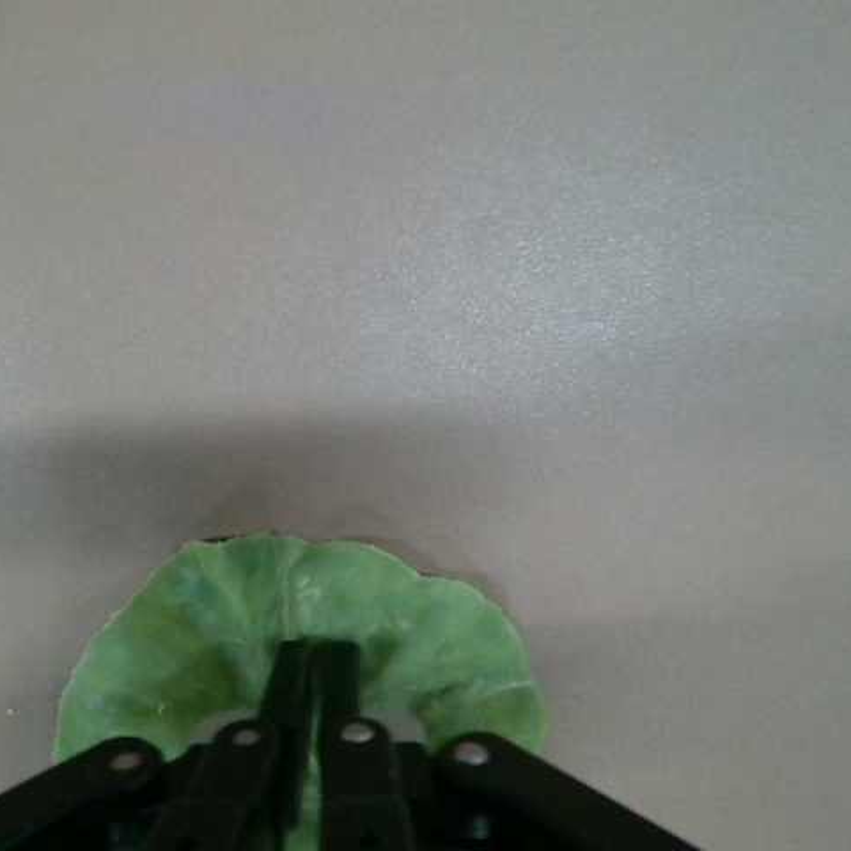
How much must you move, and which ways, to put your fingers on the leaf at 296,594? Move 4mm left, 24mm up and 8mm back.
